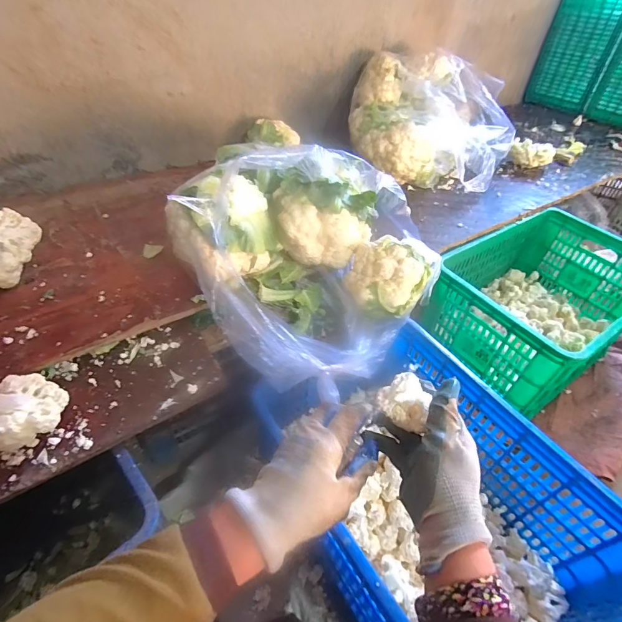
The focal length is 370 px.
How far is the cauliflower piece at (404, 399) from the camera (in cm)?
38.1
